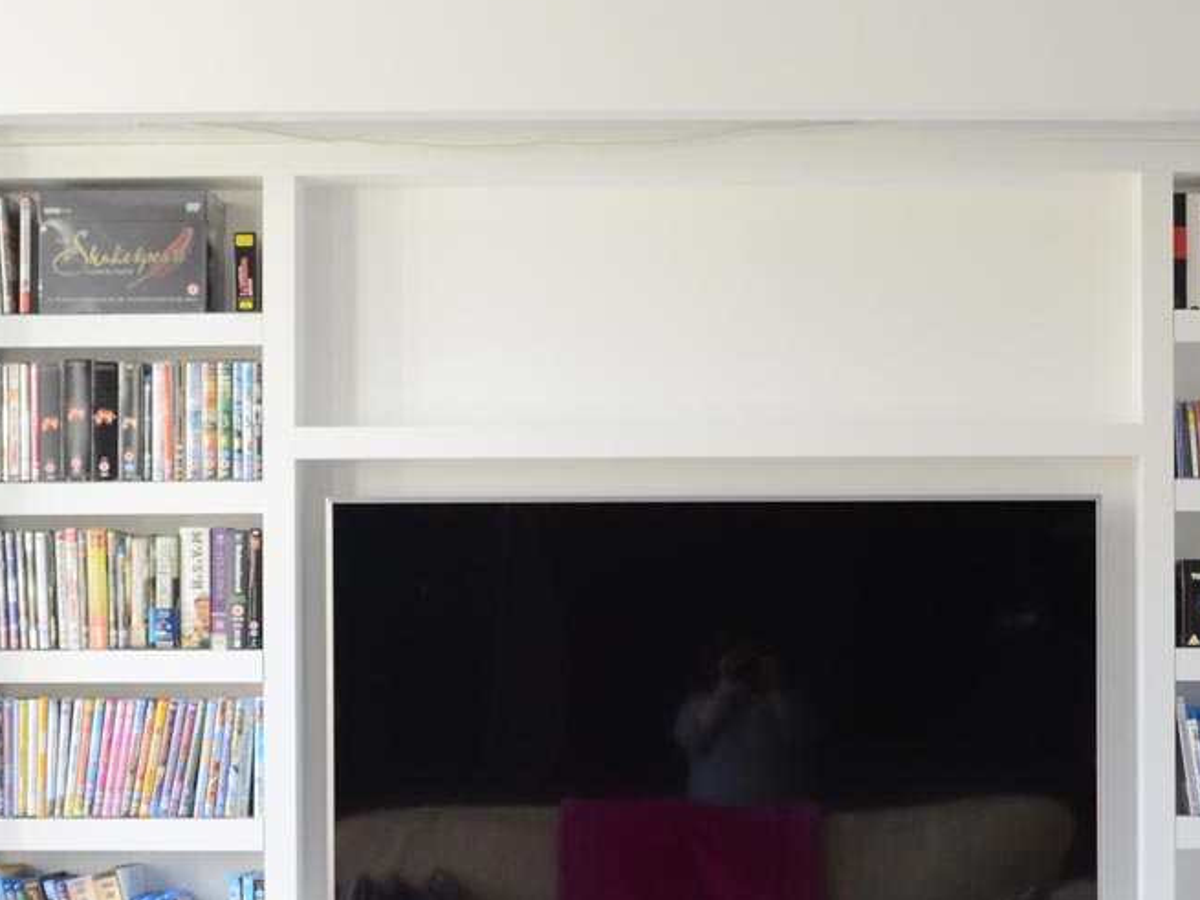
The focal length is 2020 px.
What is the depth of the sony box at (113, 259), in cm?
350.6
